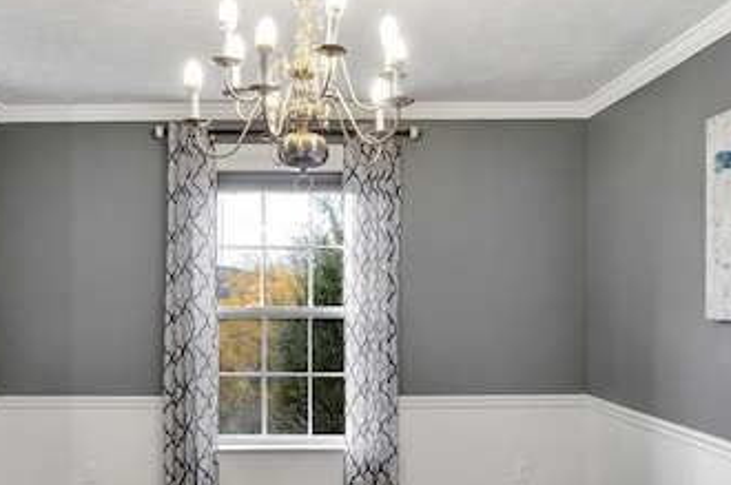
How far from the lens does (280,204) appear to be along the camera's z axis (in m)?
4.74

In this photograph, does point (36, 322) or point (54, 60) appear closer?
point (54, 60)

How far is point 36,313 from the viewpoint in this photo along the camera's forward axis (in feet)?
14.8

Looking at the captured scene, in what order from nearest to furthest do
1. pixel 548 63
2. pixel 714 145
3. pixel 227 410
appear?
pixel 714 145, pixel 548 63, pixel 227 410

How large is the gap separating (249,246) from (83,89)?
4.02ft

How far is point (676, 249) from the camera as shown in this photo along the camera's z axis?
368 centimetres

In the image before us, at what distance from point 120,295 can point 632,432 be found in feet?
8.99

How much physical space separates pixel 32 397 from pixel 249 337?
4.11 ft

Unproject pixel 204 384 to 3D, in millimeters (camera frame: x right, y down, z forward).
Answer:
(-872, 769, 4442)

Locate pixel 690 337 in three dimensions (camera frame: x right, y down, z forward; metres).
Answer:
(1.32, 0.40, 3.54)

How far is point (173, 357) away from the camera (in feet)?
14.5

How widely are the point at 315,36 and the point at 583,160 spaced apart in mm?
2146

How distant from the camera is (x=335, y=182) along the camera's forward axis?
475cm

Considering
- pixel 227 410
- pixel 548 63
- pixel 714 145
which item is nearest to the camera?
pixel 714 145

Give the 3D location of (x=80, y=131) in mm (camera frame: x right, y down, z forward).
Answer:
(-1584, -614, 4589)

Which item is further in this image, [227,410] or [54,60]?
[227,410]

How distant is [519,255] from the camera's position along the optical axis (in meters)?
4.77

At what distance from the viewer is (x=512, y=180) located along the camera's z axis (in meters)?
4.78

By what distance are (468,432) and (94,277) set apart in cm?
225

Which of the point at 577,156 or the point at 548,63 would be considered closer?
the point at 548,63

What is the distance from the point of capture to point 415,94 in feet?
14.7

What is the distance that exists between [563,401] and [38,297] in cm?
298

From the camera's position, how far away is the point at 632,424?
13.4 ft
